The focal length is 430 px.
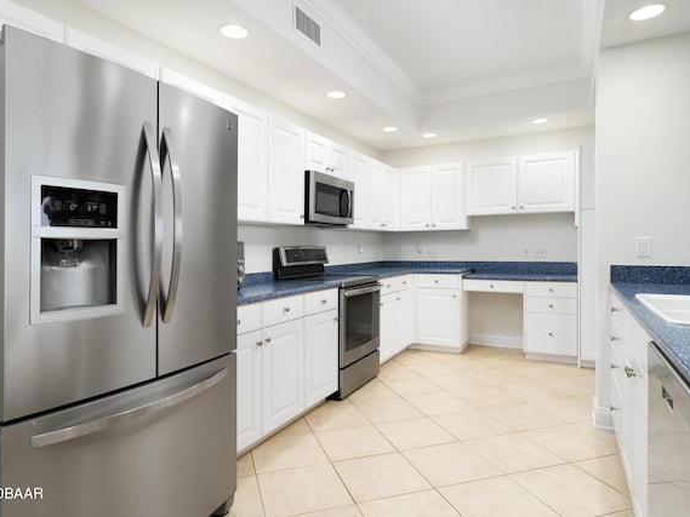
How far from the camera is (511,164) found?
4581mm

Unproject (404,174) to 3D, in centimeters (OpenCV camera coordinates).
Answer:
(69, -98, 506)

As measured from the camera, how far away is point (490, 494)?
200cm

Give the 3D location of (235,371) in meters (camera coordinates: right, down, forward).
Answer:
(-0.48, 0.49, 1.87)

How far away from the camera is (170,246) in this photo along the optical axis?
1477 mm

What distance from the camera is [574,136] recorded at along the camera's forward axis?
4.57 m

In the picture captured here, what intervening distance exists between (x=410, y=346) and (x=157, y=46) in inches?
146

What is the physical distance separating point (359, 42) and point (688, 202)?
240 cm

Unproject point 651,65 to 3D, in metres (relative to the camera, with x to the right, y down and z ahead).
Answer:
(1.79, -1.13, 2.57)

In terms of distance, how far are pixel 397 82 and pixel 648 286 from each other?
8.74ft

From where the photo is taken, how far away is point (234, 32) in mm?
2378

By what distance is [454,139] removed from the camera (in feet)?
16.4

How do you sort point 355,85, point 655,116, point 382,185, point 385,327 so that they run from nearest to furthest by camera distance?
point 655,116
point 355,85
point 385,327
point 382,185

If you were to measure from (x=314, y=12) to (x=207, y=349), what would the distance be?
222 centimetres

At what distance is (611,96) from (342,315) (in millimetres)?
2214

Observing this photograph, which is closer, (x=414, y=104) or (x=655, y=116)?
(x=655, y=116)

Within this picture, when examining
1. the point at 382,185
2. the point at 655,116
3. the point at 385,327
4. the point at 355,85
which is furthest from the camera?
the point at 382,185

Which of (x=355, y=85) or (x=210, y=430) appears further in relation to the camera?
(x=355, y=85)

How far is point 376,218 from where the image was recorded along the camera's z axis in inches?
179

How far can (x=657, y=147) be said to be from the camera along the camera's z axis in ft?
8.40

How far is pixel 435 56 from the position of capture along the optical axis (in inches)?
144

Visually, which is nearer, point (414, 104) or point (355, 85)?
point (355, 85)

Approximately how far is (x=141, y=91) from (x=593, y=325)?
13.1 ft
